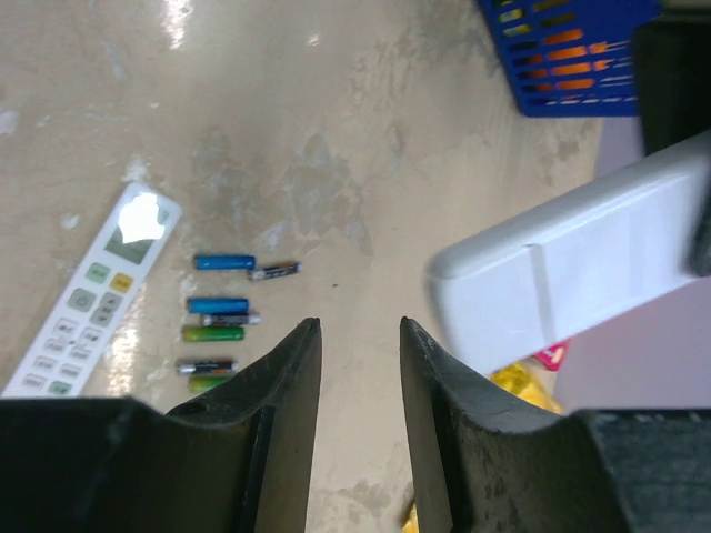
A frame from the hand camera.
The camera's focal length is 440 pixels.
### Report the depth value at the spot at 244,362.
That's 33.8 centimetres.

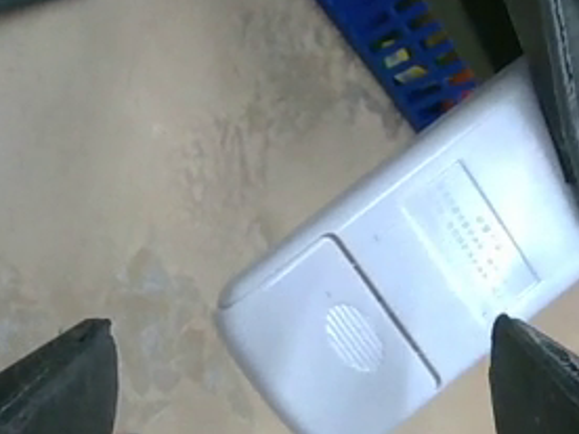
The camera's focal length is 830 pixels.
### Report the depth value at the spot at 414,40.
That's 56.0 centimetres.

